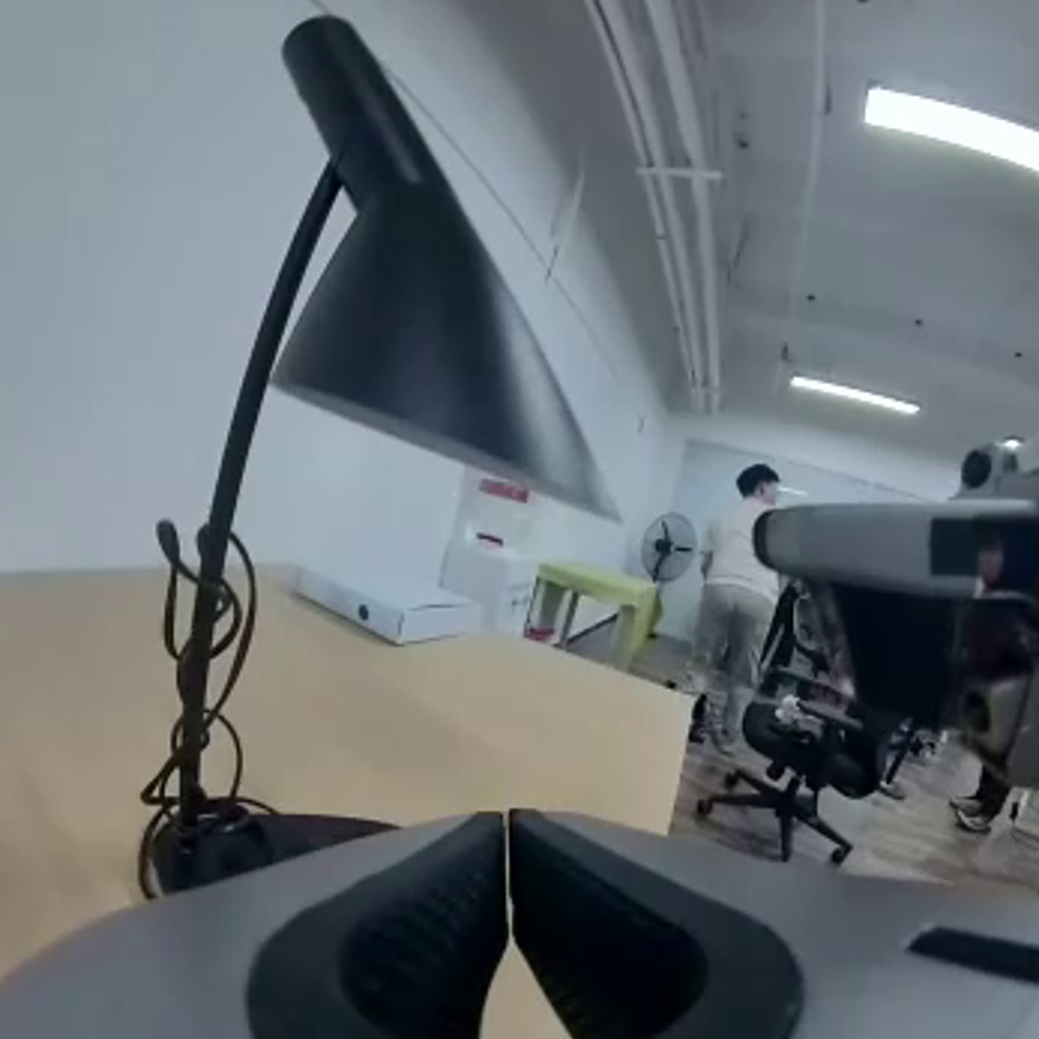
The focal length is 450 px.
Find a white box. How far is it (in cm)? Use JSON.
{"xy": [405, 615], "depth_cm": 72.8}
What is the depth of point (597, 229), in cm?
211.3
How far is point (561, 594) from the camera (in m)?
2.970
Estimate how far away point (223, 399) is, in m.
0.843
